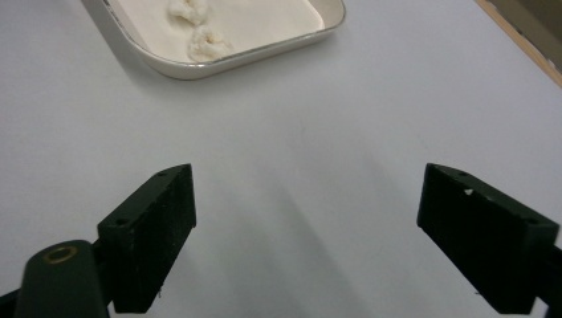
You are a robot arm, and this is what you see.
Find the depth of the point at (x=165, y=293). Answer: 10.9 cm.
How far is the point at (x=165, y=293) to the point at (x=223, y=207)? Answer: 4.1 cm.
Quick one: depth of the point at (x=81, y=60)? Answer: 14.0 cm.
